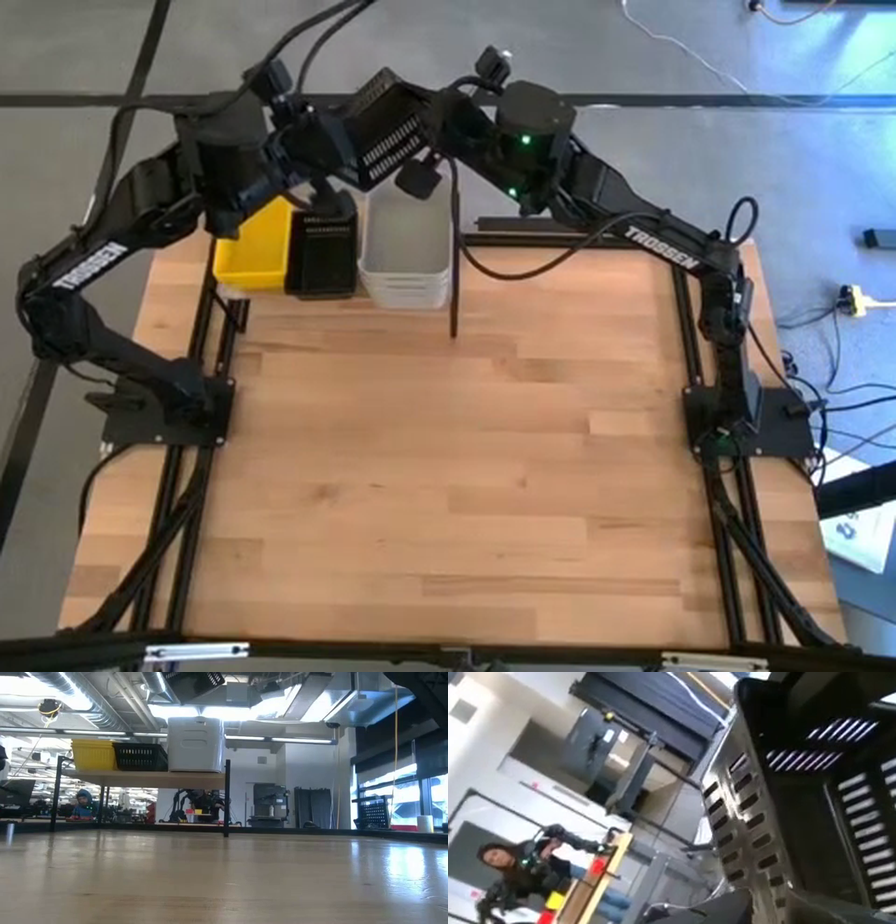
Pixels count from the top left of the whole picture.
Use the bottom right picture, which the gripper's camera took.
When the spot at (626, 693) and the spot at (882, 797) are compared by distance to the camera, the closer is the spot at (882, 797).
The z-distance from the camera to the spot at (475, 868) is 4.1 meters.
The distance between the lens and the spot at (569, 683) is 4.5 meters.
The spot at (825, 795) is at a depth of 0.2 meters.
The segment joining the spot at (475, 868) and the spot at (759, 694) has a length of 4.5 meters.
